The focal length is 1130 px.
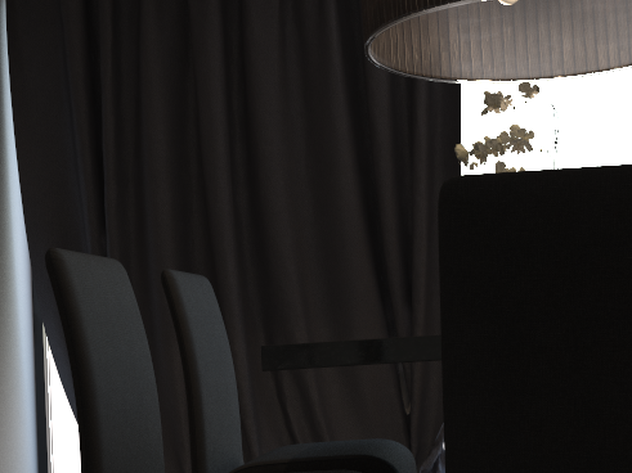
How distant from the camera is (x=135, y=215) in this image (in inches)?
203

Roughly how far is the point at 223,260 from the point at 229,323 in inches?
10.8

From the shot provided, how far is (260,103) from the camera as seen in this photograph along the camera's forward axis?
5.11 meters

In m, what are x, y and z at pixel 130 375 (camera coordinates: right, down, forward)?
(-0.36, 0.28, 2.30)

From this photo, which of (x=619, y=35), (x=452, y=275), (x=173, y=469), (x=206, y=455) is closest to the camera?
(x=452, y=275)

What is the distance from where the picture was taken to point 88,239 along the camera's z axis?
16.8 feet

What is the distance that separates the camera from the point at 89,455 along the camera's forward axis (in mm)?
2081

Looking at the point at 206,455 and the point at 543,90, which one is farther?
the point at 543,90

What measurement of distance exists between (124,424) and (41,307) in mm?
3113

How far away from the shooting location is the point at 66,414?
5.37m

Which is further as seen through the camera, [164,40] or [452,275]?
[164,40]

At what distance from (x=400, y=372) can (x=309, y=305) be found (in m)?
0.52

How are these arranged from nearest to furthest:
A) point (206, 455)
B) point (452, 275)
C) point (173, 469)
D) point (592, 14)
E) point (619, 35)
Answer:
point (452, 275) → point (592, 14) → point (619, 35) → point (206, 455) → point (173, 469)

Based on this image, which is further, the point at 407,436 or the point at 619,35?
the point at 407,436

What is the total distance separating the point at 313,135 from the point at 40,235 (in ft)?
4.20

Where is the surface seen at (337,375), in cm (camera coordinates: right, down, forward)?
(10, 62, 507)

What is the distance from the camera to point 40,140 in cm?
528

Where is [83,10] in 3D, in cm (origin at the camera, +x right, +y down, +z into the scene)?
(-102, -100, 524)

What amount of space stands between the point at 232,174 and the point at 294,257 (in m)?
0.47

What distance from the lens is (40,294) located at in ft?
17.1

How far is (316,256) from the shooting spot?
513 centimetres

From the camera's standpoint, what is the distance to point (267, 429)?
16.2 ft

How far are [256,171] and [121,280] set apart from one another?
2720 millimetres
